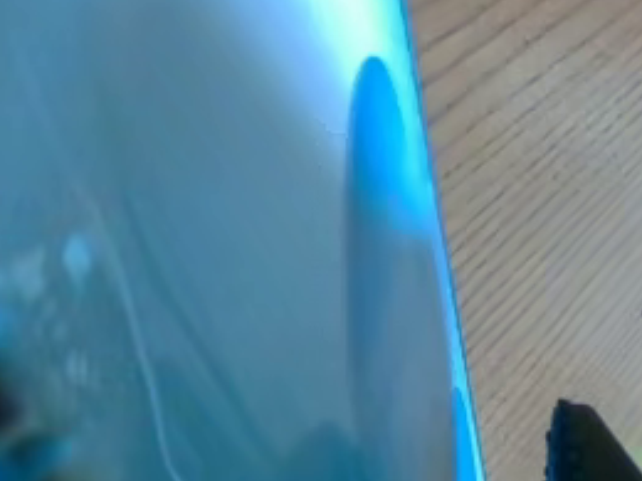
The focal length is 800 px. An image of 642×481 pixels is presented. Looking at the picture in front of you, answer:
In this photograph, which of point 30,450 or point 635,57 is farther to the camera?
point 635,57

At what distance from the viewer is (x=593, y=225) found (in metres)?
0.16

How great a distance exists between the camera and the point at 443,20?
0.356ft

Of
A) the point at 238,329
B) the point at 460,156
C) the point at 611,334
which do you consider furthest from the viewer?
the point at 611,334

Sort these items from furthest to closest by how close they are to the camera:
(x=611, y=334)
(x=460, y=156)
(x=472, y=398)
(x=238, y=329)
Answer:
(x=611, y=334) → (x=472, y=398) → (x=460, y=156) → (x=238, y=329)

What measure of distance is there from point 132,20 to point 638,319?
15.7 centimetres

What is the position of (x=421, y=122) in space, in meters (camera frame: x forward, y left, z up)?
(0.112, -0.014, 0.017)

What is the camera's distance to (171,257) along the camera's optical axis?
0.302 ft

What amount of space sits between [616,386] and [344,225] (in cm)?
12.1

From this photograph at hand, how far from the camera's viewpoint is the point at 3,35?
0.242 feet

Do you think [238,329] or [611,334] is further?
[611,334]

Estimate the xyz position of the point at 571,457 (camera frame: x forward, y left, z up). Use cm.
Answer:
(7.7, -2.4, -2.1)

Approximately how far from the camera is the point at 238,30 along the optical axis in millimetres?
88

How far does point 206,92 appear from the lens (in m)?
0.09

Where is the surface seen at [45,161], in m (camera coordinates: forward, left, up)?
(0.080, 0.025, 0.008)

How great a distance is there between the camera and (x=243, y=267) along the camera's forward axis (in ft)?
0.32

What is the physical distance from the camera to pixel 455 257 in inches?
5.06

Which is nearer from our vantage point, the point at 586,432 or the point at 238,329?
the point at 586,432

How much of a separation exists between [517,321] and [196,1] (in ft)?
0.30

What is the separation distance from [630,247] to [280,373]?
0.10 m

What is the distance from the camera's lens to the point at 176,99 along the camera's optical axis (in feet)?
0.28

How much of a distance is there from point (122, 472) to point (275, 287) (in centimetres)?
2.6

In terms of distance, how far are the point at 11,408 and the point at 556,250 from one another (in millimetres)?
101
